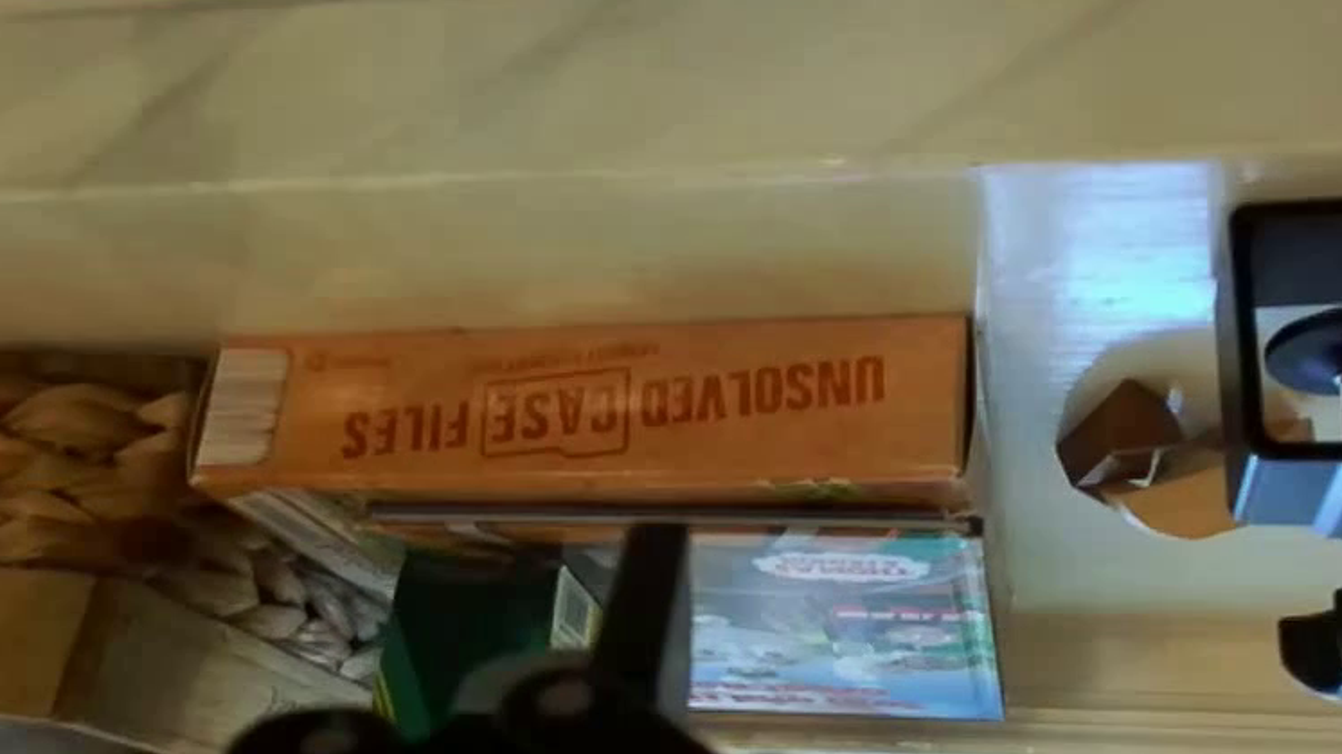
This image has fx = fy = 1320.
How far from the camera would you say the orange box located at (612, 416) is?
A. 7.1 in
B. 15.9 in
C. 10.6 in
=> B
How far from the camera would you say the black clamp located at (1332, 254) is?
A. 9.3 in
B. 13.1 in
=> B
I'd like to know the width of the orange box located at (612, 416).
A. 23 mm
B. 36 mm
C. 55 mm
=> C
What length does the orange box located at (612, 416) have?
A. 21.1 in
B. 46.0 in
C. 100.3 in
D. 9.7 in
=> D
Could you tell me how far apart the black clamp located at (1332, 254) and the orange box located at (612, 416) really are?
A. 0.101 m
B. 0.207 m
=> B
